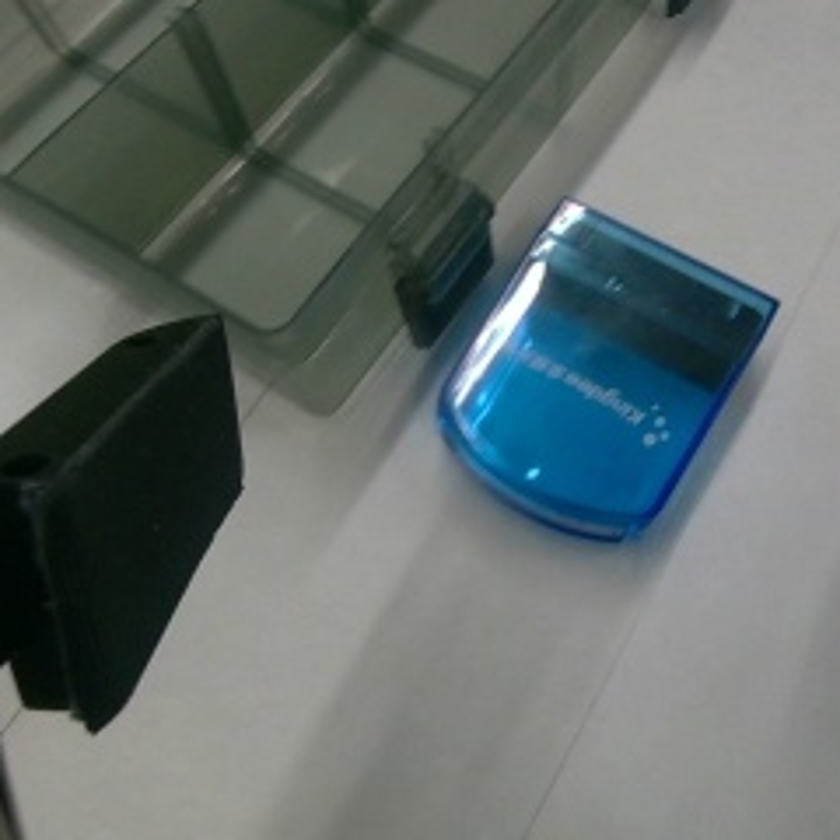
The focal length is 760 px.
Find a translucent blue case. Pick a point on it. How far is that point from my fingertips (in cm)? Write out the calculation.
Where the fingertips would meet: at (544, 387), depth ≈ 10.8 cm
Translucent blue case: at (617, 341), depth ≈ 14.9 cm
Forward = object depth - fingertip depth = 14.9 - 10.8 = 4.1 cm
Right of the fingertips ≈ 1.6 cm
Down from the fingertips ≈ -1.1 cm
Straight-line distance = √(forward² + right² + down²) = √(4.1² + 1.6² + (-1.1)²) = 4.5 cm
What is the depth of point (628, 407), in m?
0.14
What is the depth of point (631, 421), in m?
0.14
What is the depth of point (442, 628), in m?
0.15
